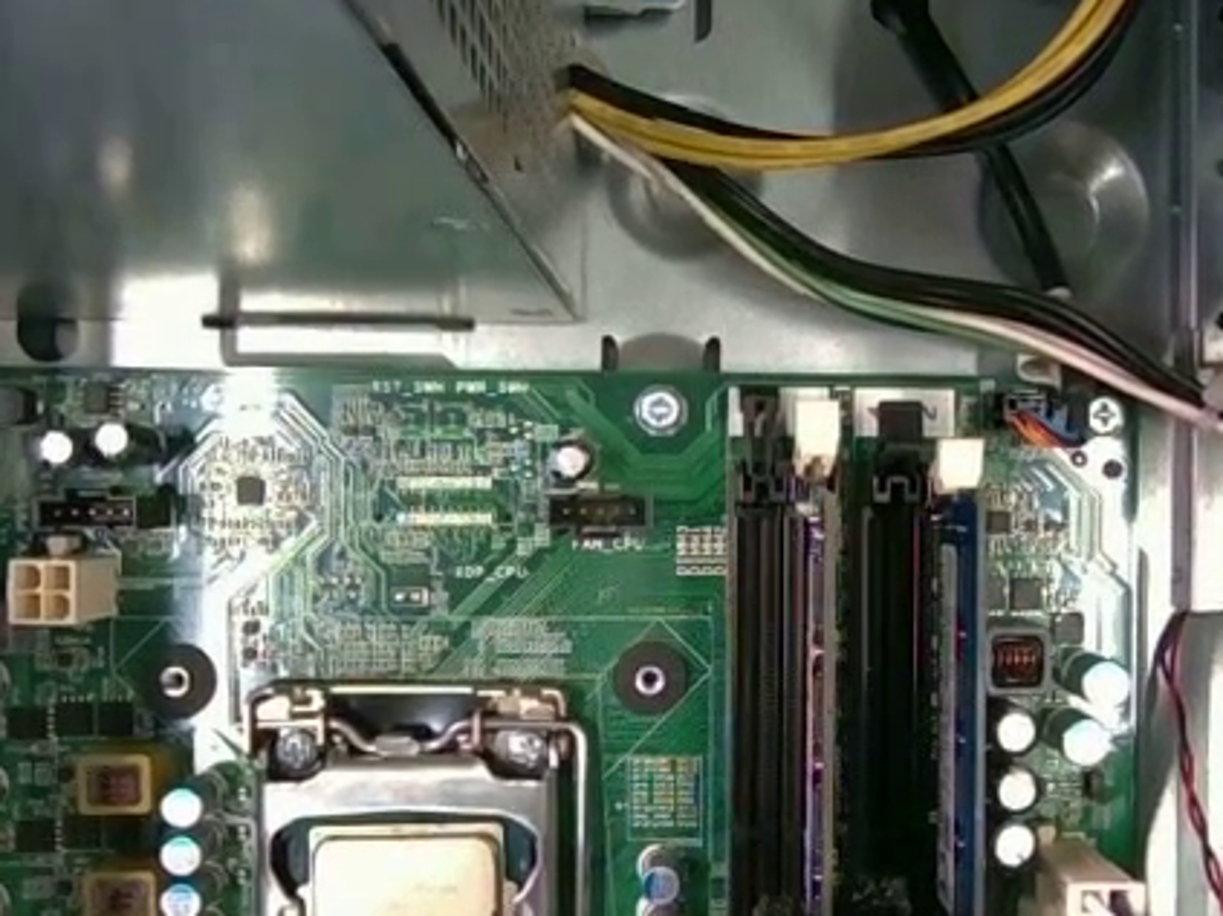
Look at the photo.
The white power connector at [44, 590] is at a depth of 6.6 in.
